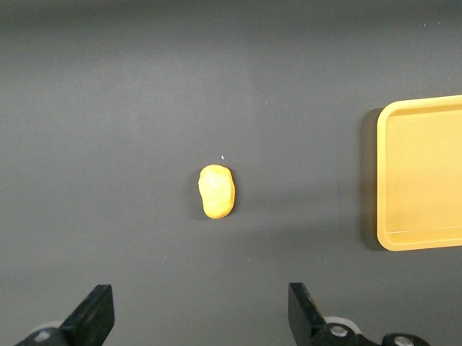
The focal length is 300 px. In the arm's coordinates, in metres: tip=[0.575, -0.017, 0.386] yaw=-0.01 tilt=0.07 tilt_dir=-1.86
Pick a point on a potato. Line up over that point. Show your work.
Potato: at (216, 192)
Going straight down, the gripper lands at: (218, 195)
Error right in the image ≈ -0.003 m
Error up in the image ≈ 0.005 m
Image right, in the arm's axes = (cos(yaw), sin(yaw)) = (cos(-0.01), sin(-0.01)) = (1.000, -0.010)
Image up, in the arm's axes = (-sin(yaw), cos(yaw)) = (0.010, 1.000)
Move = error right · image right + error up · image up = -0.003 · (1.000, -0.010) + 0.005 · (0.010, 1.000) = (-0.003, 0.005) m
New position = tip + move = (0.575, -0.017) + (-0.003, 0.005) = (0.572, -0.012) m
Length of the move = √((-0.003)² + 0.005²) = 0.006 m
Lined up before the move (within 0.02 m)? 0.006 < 0.02, so yes
